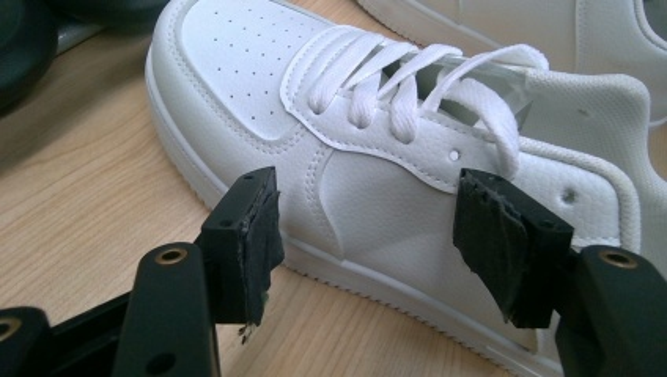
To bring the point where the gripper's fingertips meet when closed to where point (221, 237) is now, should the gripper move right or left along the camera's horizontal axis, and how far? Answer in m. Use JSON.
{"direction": "left", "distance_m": 0.033}

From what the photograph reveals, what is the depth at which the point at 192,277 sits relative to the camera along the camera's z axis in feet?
0.202

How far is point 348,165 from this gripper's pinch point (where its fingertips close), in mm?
14

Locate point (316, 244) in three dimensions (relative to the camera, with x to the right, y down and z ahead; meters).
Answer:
(-0.007, 0.022, 0.135)

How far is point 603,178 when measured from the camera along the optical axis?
0.293 ft

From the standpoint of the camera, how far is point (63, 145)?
0.526ft

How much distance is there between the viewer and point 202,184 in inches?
5.90

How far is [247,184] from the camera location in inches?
3.54

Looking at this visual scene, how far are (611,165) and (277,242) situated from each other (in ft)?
0.300

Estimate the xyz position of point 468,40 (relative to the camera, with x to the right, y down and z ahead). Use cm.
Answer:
(10.0, -11.1, 25.3)

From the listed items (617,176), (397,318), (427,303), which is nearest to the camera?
(617,176)

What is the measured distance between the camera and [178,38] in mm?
138

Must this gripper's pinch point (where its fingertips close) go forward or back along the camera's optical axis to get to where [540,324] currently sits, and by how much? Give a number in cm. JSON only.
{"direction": "back", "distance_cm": 3.7}

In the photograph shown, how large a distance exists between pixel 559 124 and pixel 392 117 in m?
0.066

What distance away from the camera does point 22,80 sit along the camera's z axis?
5.60 inches

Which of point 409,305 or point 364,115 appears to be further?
point 409,305

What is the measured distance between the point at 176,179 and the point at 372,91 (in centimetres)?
10.6

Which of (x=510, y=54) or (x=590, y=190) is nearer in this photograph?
(x=590, y=190)

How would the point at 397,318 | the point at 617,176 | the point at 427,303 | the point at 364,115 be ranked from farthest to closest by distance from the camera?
the point at 397,318
the point at 427,303
the point at 364,115
the point at 617,176

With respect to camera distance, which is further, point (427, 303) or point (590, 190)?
point (427, 303)

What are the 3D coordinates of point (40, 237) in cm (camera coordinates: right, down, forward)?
(-12.3, 2.1, 14.1)

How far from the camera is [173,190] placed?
6.44 inches

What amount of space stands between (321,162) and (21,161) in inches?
5.51

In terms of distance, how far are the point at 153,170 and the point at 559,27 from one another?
26.1 centimetres

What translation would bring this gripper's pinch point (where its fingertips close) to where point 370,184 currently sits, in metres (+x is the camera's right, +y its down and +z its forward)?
(0.003, -0.003, 0.007)

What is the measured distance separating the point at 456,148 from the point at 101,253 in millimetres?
148

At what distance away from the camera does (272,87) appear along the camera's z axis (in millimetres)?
129
